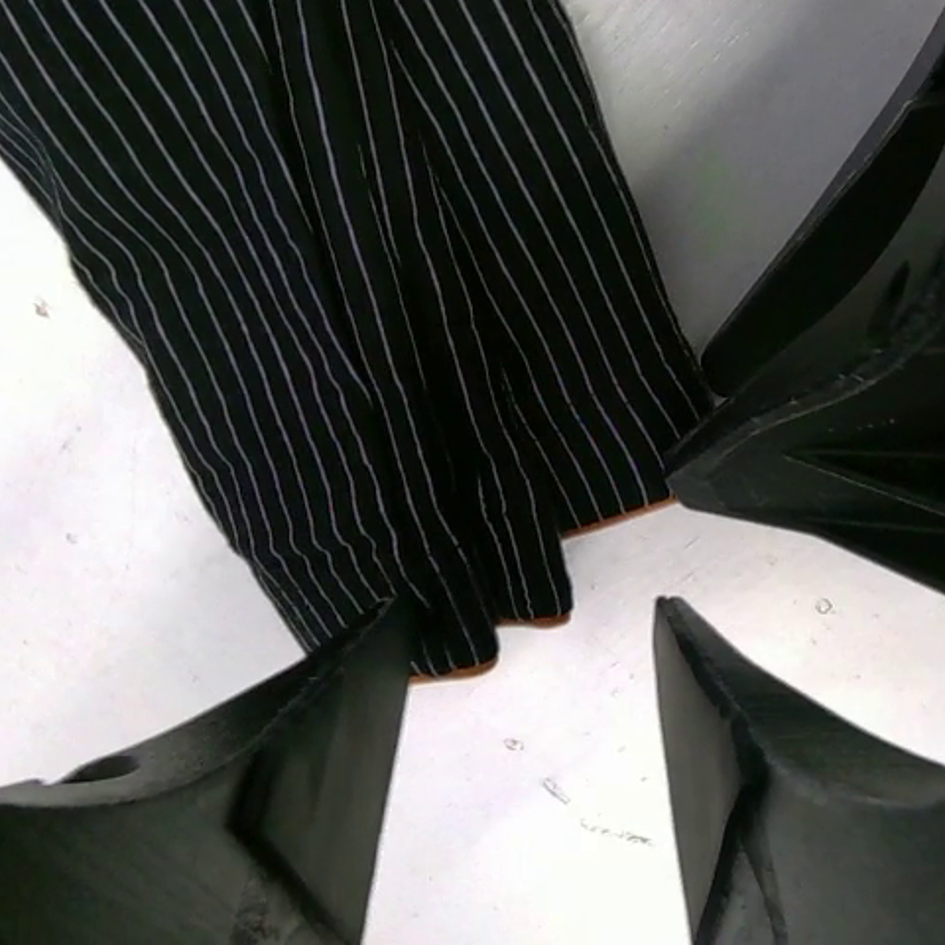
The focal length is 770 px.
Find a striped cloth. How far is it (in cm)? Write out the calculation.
Location: (349, 217)
Edge pixels: (147, 371), (592, 96)
Apparent size = √((592 − 147)² + (371 − 96)²) = 523 px
True size ≈ 9.6 cm
Depth = focal length × true size / apparent size = 770 × 9.6 / 523 = 14.1 cm
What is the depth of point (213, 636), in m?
0.20
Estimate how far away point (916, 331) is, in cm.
7.3
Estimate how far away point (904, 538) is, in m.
0.13
